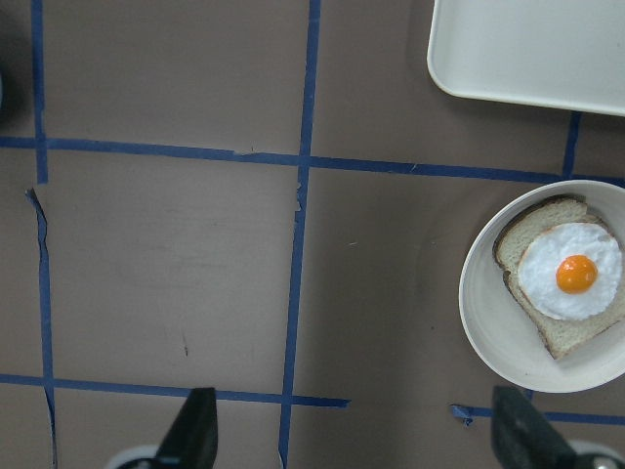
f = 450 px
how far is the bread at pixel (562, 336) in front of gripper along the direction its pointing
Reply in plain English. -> The approach-axis offset between the TCP and the bread at pixel (562, 336) is 260 mm.
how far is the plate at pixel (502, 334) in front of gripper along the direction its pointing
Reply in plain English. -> The approach-axis offset between the TCP and the plate at pixel (502, 334) is 271 mm.
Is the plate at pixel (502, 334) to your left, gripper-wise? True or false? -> false
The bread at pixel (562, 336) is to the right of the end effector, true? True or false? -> true
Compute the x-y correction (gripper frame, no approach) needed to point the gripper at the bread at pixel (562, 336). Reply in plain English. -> In the tool frame, pointing the fingers straight at the bread at pixel (562, 336) calls for a shift of 218 mm to the right and 66 mm down.
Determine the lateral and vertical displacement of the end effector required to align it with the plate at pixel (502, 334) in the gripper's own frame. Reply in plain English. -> The sideways and vertical offset from the gripper's axis to the plate at pixel (502, 334) is 166 mm to the right and 68 mm down.
